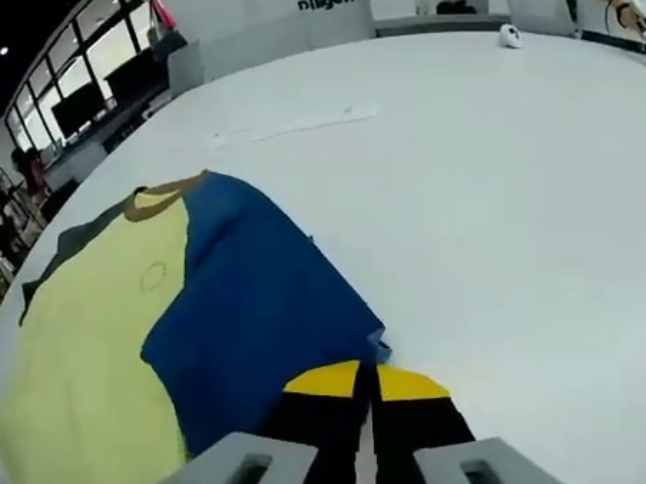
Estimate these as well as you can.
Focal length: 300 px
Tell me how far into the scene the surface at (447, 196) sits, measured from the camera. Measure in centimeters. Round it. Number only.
20

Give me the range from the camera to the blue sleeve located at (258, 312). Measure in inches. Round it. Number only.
6

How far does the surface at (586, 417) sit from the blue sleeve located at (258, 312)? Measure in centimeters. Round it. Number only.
17

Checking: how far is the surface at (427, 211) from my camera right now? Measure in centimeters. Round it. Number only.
19

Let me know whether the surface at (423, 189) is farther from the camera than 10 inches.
Nope.

